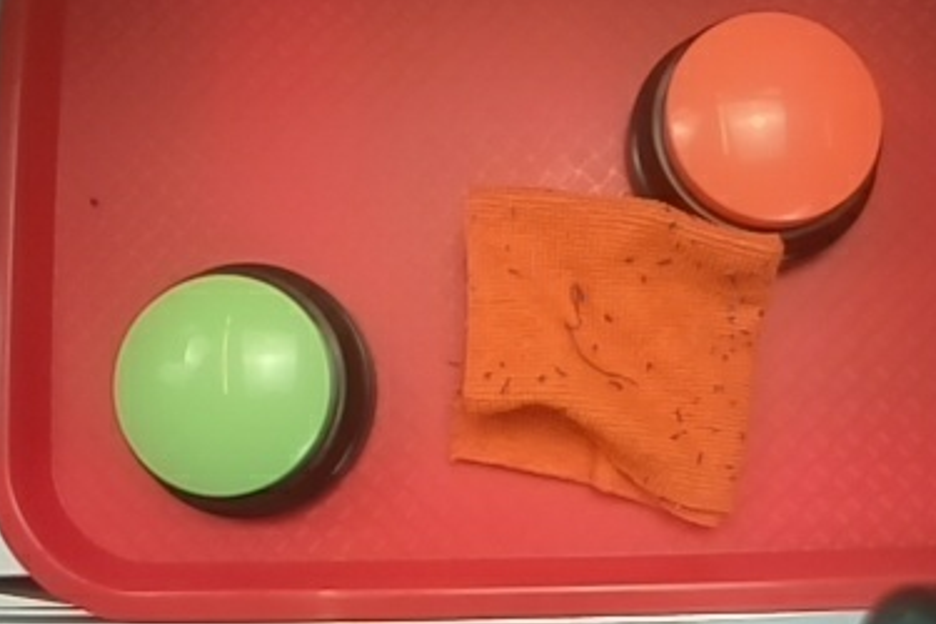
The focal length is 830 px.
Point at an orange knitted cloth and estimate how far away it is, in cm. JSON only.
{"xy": [615, 308], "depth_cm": 27.0}
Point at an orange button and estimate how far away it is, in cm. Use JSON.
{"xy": [775, 113], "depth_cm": 25.9}
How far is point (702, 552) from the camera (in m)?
0.284
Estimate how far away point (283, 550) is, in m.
0.281
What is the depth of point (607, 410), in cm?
26.6
